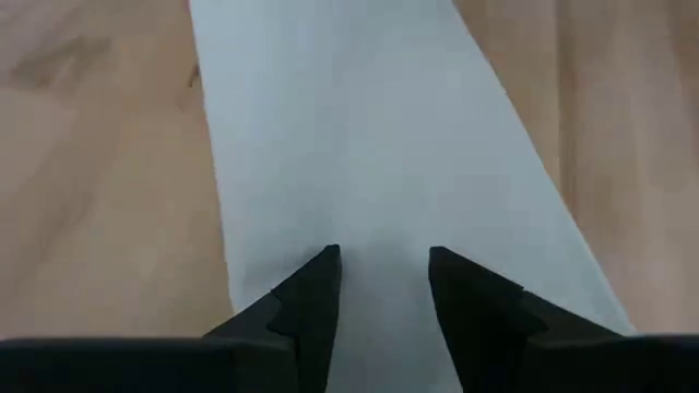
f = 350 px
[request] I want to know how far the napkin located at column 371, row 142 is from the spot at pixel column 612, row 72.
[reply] 5.9 inches
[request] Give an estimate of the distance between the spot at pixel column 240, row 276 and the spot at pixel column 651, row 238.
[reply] 6.5 inches
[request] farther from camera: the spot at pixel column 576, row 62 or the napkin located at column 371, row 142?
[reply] the spot at pixel column 576, row 62
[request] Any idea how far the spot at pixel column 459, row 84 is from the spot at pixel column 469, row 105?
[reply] 0.4 inches
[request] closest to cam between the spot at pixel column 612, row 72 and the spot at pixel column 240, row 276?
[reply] the spot at pixel column 240, row 276
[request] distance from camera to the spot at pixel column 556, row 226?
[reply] 5.2 inches
